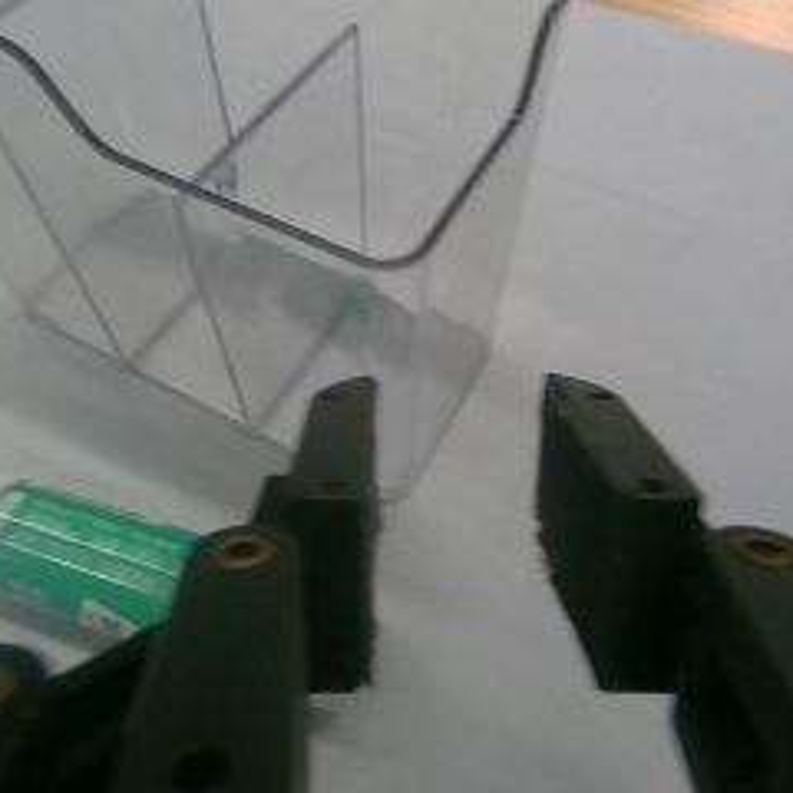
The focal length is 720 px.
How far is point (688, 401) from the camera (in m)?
0.193
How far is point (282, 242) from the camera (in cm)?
11.0
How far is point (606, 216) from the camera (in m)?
0.229
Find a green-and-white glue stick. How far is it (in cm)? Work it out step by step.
Pixel: (84, 560)
Edge pixels: (31, 604), (68, 494)
Span in pixels = √((68 - 31)² + (604 - 494)²) = 116 px
Real span ≈ 2.3 cm
Distance from the camera = focal length × real span / span in pixels = 720 × 2.3 / 116 = 14.3 cm
